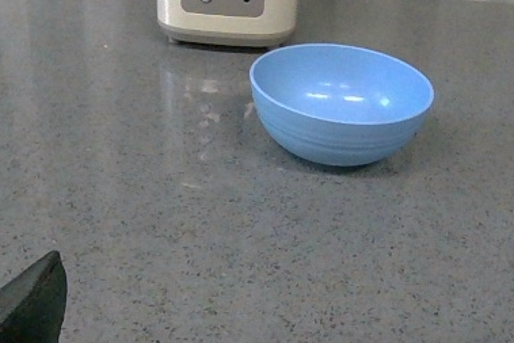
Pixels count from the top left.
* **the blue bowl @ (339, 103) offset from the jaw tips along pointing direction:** 341 mm
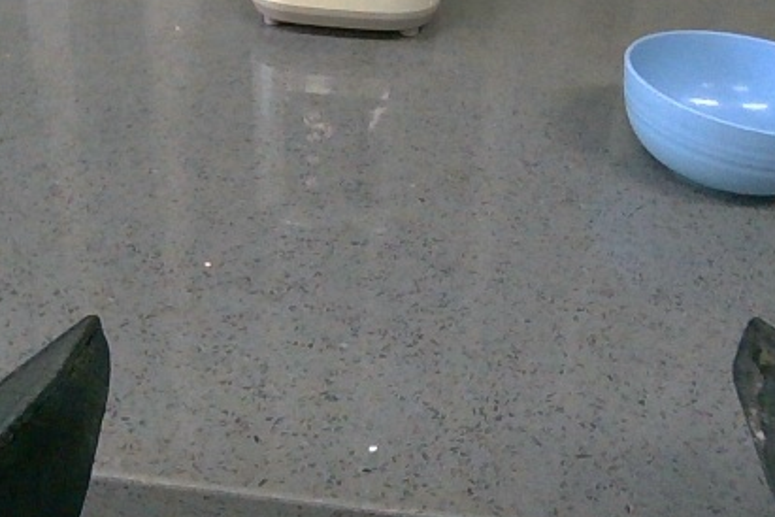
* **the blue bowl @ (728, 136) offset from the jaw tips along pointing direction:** 245 mm
